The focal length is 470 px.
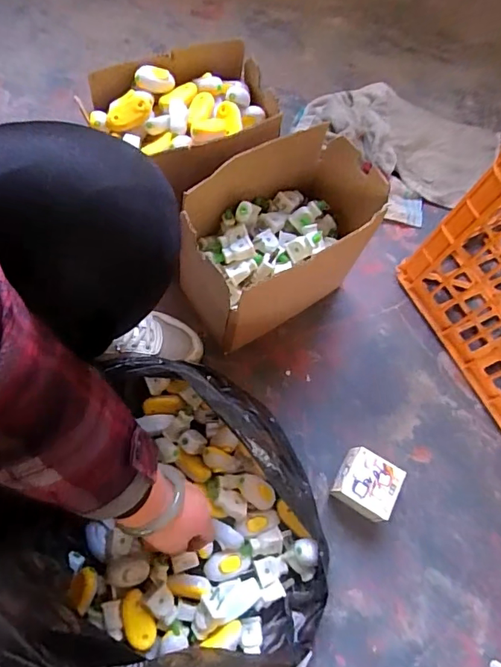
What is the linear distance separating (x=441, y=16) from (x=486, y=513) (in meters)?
0.974

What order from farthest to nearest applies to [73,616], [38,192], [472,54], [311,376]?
[472,54], [311,376], [73,616], [38,192]

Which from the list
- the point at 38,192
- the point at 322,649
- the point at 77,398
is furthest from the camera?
the point at 322,649

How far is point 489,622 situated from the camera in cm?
63.3

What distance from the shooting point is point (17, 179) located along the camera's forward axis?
0.783ft

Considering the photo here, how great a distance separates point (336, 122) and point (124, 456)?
1.965 feet

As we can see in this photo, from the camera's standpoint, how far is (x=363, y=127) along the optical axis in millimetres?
817

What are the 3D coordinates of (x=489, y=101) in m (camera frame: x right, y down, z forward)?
(0.452, -0.445, 0.923)

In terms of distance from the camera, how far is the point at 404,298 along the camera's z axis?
0.767 meters

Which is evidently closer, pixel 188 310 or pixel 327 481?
pixel 327 481

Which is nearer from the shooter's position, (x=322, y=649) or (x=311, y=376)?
(x=322, y=649)

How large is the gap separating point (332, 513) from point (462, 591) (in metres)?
0.182

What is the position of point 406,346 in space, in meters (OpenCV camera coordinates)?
(0.235, 0.018, 0.745)

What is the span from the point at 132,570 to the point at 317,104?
0.789 m

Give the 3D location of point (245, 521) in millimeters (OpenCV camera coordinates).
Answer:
(-9, 235, 606)

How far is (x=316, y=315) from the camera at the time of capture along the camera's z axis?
2.440ft

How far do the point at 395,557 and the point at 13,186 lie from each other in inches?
24.70

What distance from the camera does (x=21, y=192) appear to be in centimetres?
24.6

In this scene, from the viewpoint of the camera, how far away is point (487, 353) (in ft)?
2.360

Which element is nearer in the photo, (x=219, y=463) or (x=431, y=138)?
(x=219, y=463)

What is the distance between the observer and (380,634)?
607 mm

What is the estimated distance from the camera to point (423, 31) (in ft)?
3.266

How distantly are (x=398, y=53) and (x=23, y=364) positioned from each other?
103.5 centimetres
